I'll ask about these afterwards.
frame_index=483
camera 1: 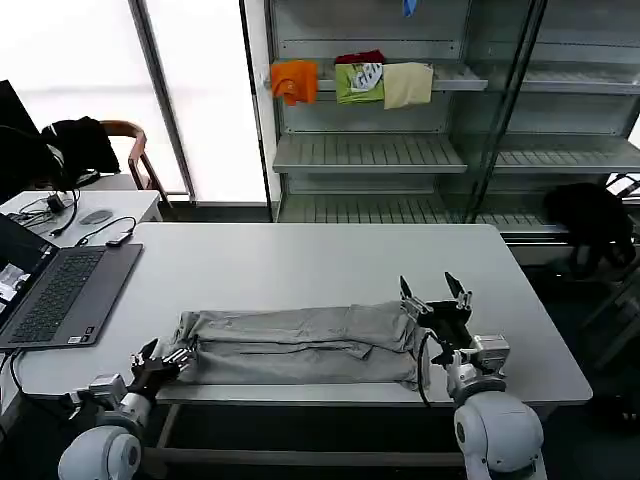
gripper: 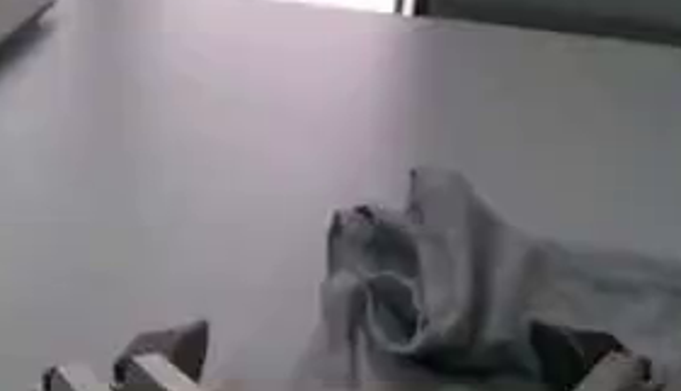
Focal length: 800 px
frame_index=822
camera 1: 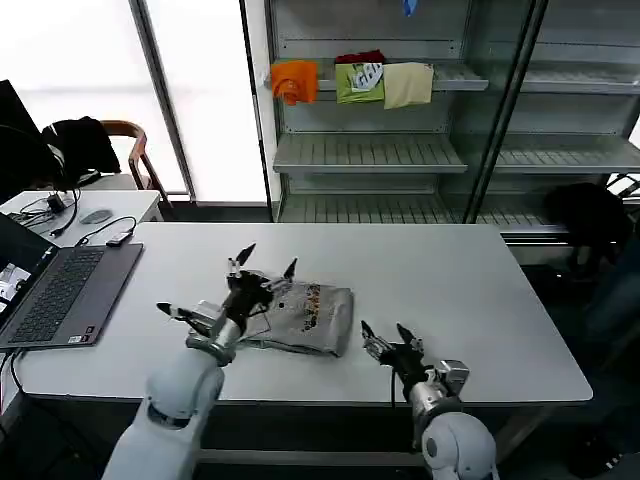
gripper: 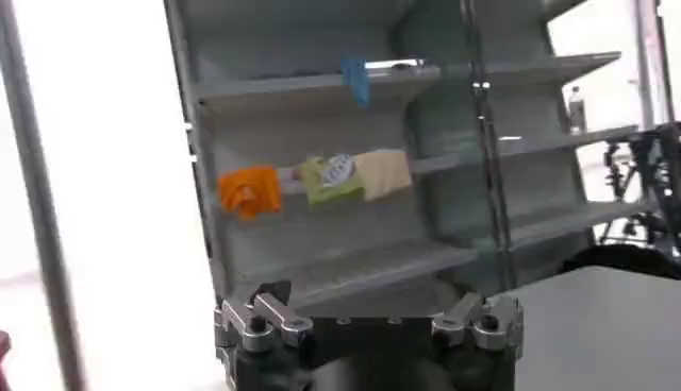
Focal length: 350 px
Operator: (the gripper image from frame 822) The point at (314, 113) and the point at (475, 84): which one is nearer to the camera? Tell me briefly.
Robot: That would be the point at (475, 84).
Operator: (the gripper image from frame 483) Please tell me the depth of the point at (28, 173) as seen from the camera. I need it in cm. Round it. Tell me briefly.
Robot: I'd estimate 33 cm.
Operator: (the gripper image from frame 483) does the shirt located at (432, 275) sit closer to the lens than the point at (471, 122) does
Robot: Yep.
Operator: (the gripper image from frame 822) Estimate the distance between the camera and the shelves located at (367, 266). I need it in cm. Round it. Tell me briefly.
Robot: Its depth is about 132 cm.
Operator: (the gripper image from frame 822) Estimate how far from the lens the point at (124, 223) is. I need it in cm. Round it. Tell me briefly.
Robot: The camera is 152 cm from the point at (124, 223).
